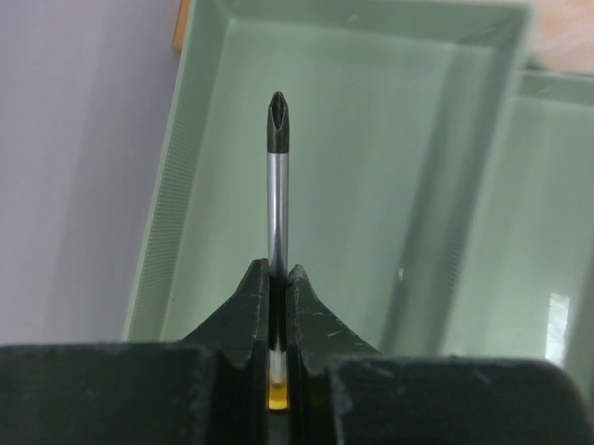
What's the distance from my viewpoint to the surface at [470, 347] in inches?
Relative to the camera, the surface at [470, 347] sits at a depth of 11.0 inches.
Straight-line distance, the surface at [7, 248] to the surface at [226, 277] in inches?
As the crow flies, the surface at [7, 248] to the surface at [226, 277] is 8.3 inches.
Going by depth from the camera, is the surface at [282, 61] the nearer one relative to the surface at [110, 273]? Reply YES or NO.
YES.
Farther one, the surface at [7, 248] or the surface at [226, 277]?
Comparing the surface at [226, 277] and the surface at [7, 248], the more distant object is the surface at [7, 248].
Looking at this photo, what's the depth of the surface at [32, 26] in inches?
The z-distance from the camera to the surface at [32, 26] is 11.8 inches.
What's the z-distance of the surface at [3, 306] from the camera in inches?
From the lens, the surface at [3, 306] is about 12.8 inches away.
